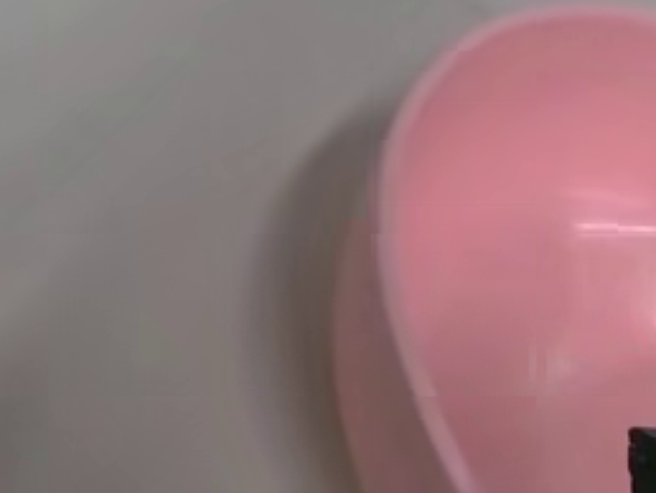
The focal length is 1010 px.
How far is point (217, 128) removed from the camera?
0.713ft

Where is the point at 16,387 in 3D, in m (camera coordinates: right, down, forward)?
(-0.053, 0.024, 0.165)

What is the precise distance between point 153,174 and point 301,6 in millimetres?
70

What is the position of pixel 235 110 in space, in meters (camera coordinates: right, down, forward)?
(-0.021, -0.029, 0.222)

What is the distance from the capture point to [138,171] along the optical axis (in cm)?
20.2

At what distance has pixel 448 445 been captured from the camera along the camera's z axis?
0.150 m

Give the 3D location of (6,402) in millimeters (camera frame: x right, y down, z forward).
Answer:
(-54, 26, 163)

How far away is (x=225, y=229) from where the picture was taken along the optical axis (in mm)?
204

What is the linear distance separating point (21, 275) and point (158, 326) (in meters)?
0.027

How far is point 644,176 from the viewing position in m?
0.237

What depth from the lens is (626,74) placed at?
0.728 feet

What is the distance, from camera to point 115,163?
0.200m

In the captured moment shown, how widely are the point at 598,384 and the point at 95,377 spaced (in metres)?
0.110

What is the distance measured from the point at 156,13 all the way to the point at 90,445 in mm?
105

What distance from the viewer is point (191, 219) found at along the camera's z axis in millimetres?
202

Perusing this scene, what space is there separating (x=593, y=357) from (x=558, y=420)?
0.067ft

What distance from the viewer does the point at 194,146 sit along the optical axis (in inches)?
8.34
